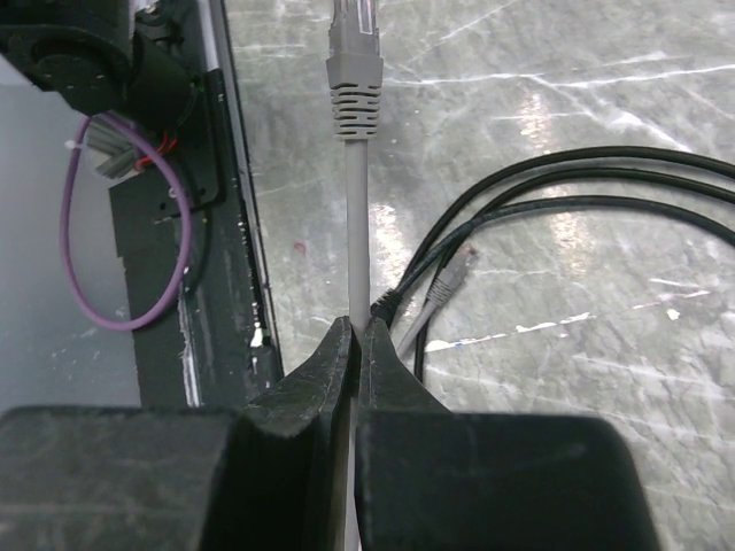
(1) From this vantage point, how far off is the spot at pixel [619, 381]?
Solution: The spot at pixel [619, 381] sits 26.3 cm from the camera.
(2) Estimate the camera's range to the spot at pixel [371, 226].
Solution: The spot at pixel [371, 226] sits 32.3 cm from the camera.
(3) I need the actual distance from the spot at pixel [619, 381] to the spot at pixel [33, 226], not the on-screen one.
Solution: The direct distance between the spot at pixel [619, 381] and the spot at pixel [33, 226] works out to 51.0 cm.
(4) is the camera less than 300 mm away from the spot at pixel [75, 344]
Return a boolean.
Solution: false
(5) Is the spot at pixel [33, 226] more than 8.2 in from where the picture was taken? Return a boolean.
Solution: true
